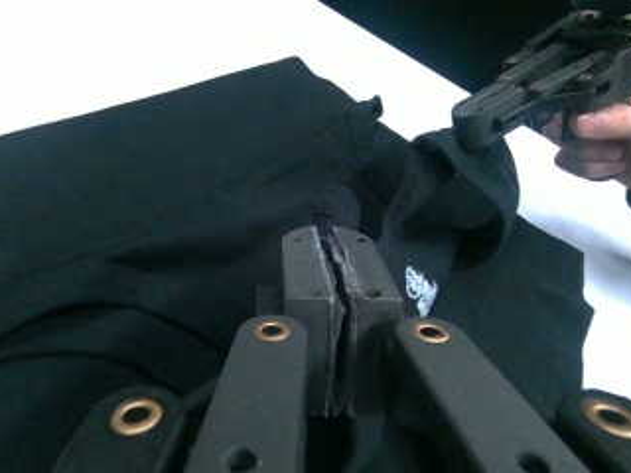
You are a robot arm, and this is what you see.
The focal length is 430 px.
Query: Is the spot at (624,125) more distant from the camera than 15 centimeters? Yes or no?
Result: yes
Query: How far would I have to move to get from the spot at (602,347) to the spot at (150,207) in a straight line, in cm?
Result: 30.3
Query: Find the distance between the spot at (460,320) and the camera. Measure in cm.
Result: 25.9
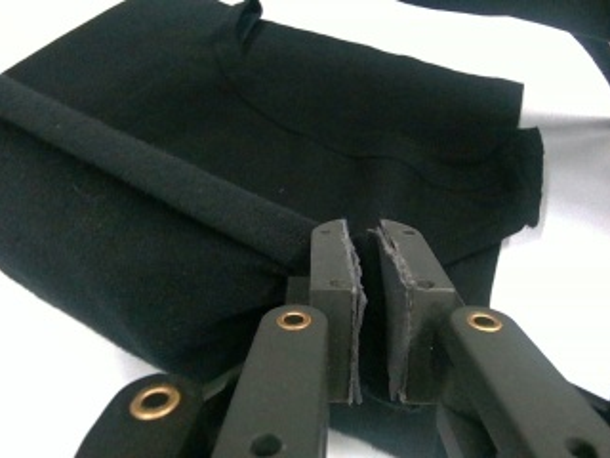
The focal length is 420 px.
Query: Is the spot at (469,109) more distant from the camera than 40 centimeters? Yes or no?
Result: no
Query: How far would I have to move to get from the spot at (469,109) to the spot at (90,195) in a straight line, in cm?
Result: 22.9
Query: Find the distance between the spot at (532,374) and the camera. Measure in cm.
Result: 5.7
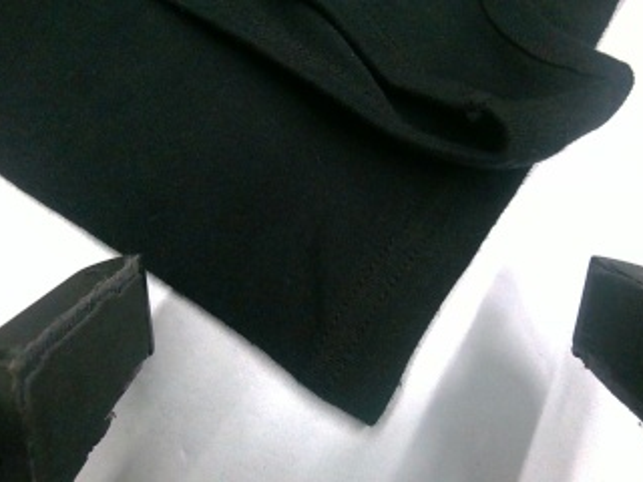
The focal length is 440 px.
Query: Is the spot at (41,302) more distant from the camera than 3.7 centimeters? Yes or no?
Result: yes
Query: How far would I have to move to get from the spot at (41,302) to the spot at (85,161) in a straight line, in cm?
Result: 6.1
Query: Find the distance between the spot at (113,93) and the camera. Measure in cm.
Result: 12.4
